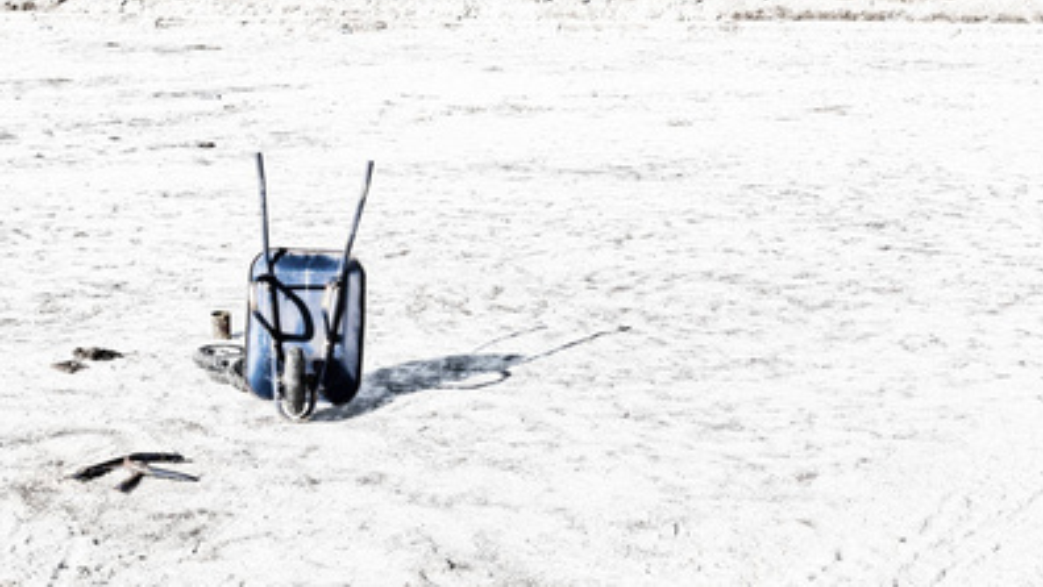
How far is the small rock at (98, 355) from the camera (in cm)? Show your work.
Edges: (72, 354), (124, 354)
Physical size ~ 22.4 cm
Apparent size = 124 - 72 = 52 px
Focal length ~ 1390 px
Distance = focal length * physical size / apparent size = 1390 * 22.4 / 52 = 598.8 cm
